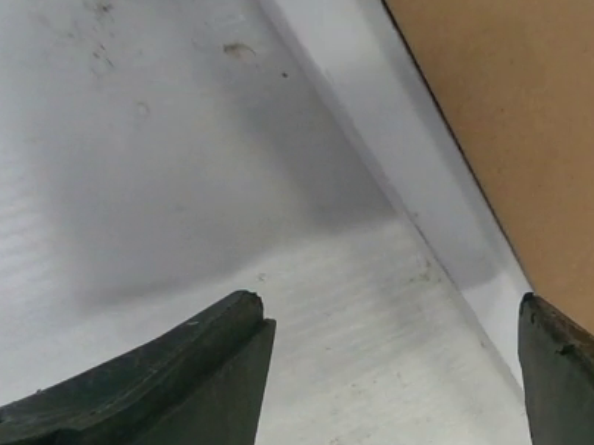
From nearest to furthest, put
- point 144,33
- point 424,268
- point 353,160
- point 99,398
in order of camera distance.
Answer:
point 99,398
point 144,33
point 353,160
point 424,268

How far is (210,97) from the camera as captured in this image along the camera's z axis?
0.145 meters

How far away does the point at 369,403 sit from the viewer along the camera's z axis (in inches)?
7.88

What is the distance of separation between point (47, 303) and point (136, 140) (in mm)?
45

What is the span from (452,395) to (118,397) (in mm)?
146

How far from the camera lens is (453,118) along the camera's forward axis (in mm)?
150

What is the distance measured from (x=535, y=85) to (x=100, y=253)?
110mm

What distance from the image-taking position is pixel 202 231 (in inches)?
6.26

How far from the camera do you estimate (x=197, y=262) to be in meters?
0.163

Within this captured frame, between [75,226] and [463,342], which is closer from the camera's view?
[75,226]

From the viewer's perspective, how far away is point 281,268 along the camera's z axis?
16.9cm

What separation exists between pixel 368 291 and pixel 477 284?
0.032m

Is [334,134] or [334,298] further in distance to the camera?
[334,298]

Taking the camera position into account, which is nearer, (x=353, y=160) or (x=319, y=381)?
(x=353, y=160)

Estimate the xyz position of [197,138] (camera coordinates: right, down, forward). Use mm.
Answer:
(-21, -19, 149)

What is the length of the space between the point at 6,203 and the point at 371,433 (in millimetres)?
128

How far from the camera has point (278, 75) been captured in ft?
0.479

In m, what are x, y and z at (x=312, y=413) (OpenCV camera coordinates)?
(0.005, 0.059, 0.196)

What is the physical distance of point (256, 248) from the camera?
16.5 cm

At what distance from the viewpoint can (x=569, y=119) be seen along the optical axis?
0.154 m

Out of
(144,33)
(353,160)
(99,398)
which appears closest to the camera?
(99,398)

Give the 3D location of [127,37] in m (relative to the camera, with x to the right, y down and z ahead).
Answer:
(-0.033, -0.037, 0.136)

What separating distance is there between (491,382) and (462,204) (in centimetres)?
8.1
